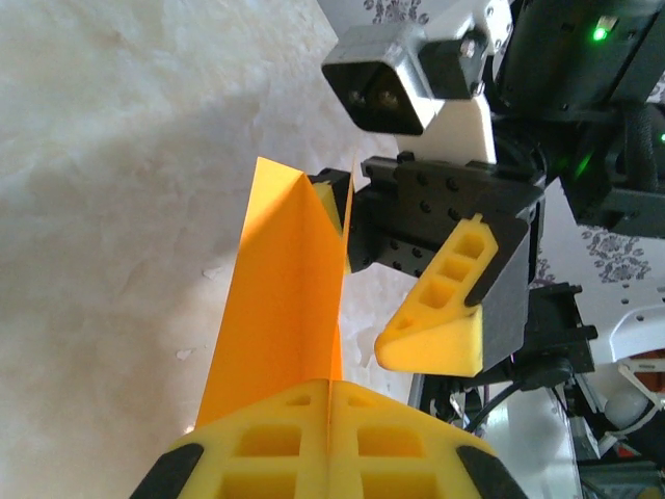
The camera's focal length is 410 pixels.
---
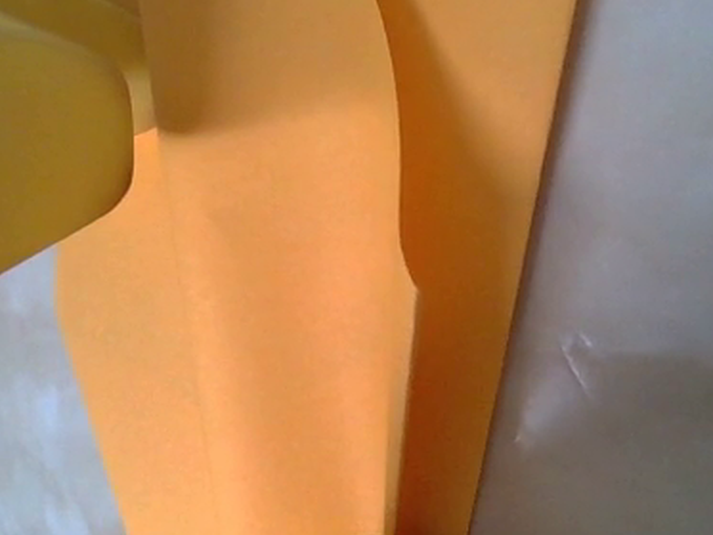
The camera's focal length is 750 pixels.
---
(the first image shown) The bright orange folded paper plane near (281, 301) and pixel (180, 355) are 10.2 cm apart.
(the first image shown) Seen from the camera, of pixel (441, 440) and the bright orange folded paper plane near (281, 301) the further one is the bright orange folded paper plane near (281, 301).
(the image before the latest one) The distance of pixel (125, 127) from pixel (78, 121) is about 2.6 cm.
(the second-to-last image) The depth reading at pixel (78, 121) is 20.7 cm.
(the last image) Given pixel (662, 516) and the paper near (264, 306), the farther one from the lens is the paper near (264, 306).
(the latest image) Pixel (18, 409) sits 17.0 cm from the camera.
